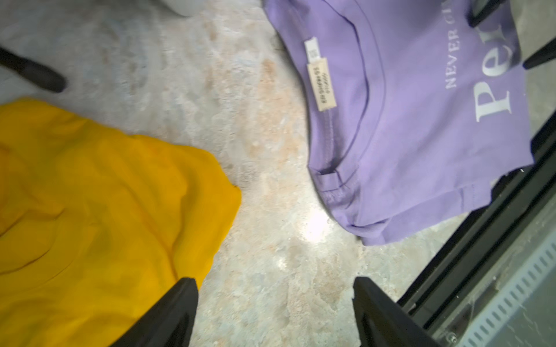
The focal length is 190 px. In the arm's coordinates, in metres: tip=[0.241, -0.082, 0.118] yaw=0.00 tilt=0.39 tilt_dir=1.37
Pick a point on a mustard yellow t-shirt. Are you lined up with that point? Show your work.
Mustard yellow t-shirt: pixel (90, 210)
Going straight down, the gripper lands at: (267, 215)
Offset right in the image: about -0.151 m
Offset up in the image: about 0.017 m
Image right, in the arm's axes = (cos(yaw), sin(yaw)) = (cos(0.00), sin(0.00)) = (1.000, 0.000)
Image up, in the arm's axes = (-sin(yaw), cos(yaw)) = (0.000, 1.000)
Move = offset right * image right + offset up * image up = -0.151 * (1.000, 0.000) + 0.017 * (0.000, 1.000) = (-0.151, 0.017) m
Goal = tip + move = (0.241, -0.082) + (-0.151, 0.017) = (0.090, -0.065) m
Length of the move = sqrt((-0.151)^2 + 0.017^2) = 0.152 m
Lined up (within 0.02 m)? 0.152 >= 0.02, so no
